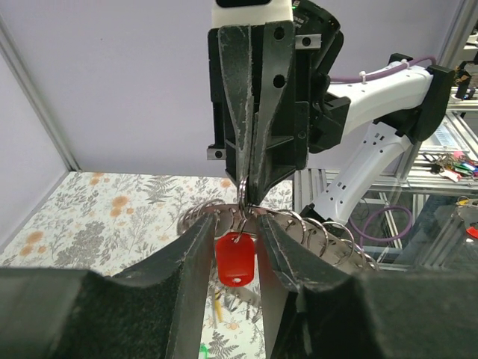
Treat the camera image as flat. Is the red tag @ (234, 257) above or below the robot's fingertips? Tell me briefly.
In the camera image, the red tag @ (234, 257) is below the robot's fingertips.
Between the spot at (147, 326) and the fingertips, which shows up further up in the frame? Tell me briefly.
The fingertips are further up in the frame.
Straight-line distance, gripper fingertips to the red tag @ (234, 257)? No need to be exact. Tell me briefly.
Something like 2 centimetres.
